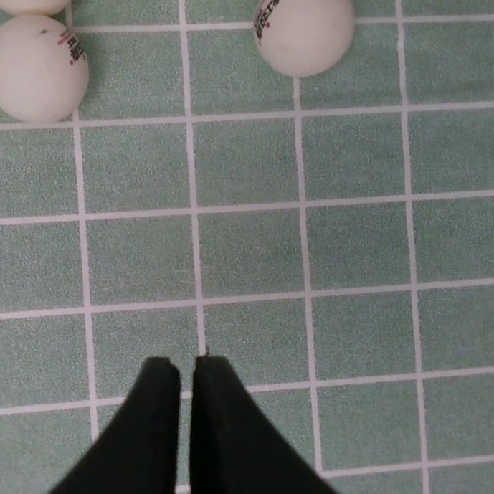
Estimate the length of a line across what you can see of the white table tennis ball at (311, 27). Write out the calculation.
Actual size: about 3.9 cm
Edge pixels: (254, 27), (355, 27)
Size in pixels = 355 - 254 = 101 px
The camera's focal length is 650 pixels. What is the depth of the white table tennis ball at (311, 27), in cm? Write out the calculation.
Depth = focal length * actual size / size in pixels = 650 * 3.9 / 101 = 25.1 cm
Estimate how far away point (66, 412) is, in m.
0.27
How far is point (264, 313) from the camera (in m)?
0.28
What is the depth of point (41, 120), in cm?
24.9
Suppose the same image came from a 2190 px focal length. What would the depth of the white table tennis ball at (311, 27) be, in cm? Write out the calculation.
Depth = focal length * actual size / size in pixels = 2190 * 3.9 / 101 = 84.6 cm
